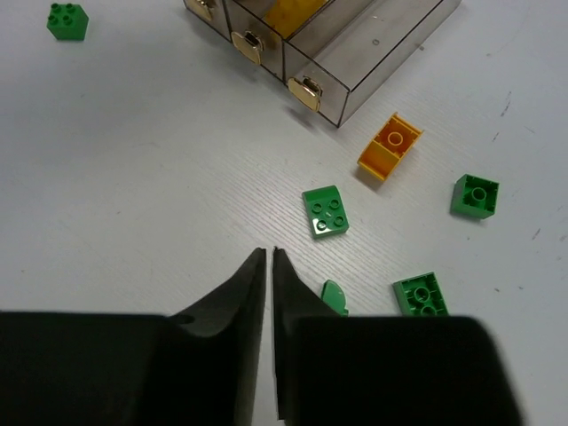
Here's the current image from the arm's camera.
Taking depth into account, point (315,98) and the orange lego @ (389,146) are 8.0 cm apart.
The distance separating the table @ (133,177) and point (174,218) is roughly 6.2 cm.
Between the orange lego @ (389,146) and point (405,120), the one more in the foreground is the orange lego @ (389,146).
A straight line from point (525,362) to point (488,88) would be 27.5 cm long.
